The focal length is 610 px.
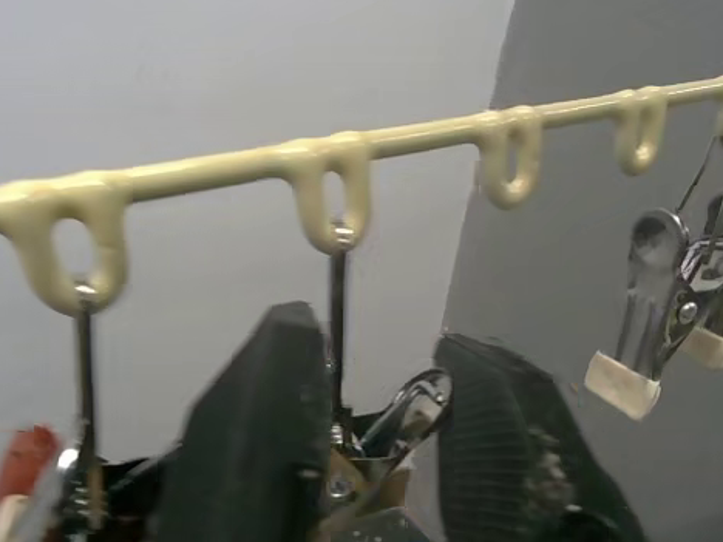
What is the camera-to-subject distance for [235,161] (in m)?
0.11

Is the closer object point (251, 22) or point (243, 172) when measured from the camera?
point (243, 172)

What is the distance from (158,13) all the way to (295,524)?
2.183 feet

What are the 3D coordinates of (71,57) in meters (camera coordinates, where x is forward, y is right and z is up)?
(0.607, -0.293, 0.215)

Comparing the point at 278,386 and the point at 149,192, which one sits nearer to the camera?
the point at 278,386

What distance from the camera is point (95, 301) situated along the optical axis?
0.10 m

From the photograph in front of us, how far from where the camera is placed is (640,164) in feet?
0.54

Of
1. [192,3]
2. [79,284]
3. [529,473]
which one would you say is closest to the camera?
[529,473]

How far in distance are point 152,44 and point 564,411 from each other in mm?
658

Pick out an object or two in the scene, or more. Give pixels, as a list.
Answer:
- metal clip (380, 433)

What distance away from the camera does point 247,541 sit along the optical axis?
0.06 metres

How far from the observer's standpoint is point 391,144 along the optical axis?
12.2cm

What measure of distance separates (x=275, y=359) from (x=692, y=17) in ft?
2.21

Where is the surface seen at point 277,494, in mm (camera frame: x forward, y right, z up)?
(66, -9, -25)

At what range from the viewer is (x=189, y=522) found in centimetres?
6.2

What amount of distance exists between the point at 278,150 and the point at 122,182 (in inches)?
1.10

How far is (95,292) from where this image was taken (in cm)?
10.3

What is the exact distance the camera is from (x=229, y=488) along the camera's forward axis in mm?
63
